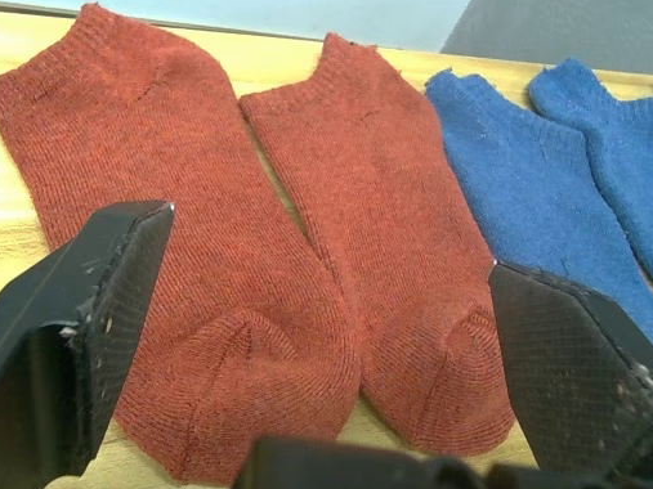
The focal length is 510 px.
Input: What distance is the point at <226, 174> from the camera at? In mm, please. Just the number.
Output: 181
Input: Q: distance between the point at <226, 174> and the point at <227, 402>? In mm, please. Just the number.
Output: 79
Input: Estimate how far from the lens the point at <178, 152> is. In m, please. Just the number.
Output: 0.175
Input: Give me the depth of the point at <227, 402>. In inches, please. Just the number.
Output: 5.7
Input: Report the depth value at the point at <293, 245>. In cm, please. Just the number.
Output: 18.2
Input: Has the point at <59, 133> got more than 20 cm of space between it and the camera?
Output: no
